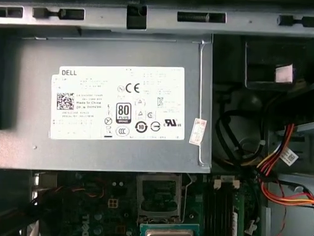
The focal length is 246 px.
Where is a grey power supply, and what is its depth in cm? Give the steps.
Location: (100, 100)
Edge pixels: (3, 99), (211, 103)
Size in the image = √((211 - 3)² + (103 - 99)²) = 208 px
True size ≈ 12.1 cm
Depth = focal length · true size / size in the image = 246 · 12.1 / 208 = 14.3 cm
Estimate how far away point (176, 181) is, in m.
0.260
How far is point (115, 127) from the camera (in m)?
0.142
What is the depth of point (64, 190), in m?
0.270
